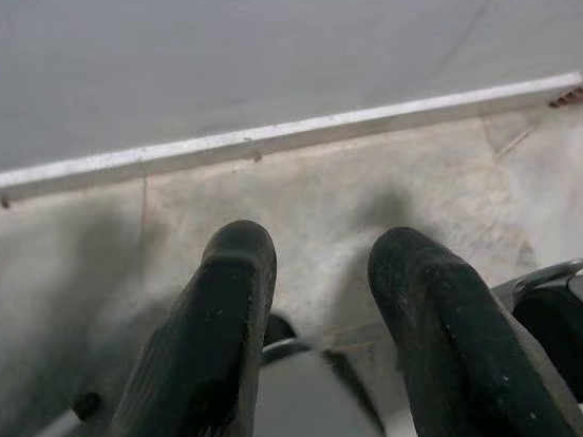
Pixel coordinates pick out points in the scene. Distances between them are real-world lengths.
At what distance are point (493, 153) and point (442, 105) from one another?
163 millimetres

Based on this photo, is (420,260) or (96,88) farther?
(96,88)

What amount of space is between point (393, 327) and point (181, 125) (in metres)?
0.469

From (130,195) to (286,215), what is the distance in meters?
0.243

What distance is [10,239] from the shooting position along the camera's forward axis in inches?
25.38

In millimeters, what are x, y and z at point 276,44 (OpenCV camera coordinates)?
(-14, -153, 374)

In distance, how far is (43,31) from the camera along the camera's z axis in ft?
0.944

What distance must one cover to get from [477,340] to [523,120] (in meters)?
0.785

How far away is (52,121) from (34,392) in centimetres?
42.5

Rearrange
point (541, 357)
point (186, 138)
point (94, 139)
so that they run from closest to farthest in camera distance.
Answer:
point (541, 357)
point (94, 139)
point (186, 138)

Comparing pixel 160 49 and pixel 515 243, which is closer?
pixel 160 49

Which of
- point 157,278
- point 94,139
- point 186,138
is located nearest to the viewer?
point 94,139

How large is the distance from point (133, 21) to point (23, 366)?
1.850 feet

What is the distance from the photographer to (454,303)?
0.067 meters

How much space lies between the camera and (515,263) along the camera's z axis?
70.6cm

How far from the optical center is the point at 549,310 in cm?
35.1

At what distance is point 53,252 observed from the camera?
64.9 cm

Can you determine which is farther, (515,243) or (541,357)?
(515,243)

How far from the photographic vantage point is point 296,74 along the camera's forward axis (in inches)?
17.34

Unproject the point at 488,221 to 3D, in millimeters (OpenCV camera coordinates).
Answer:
(325, 4, 708)

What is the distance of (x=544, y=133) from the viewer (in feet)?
2.397

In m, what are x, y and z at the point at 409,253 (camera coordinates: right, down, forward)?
(0.023, 0.007, 0.085)

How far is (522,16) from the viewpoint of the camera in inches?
16.35
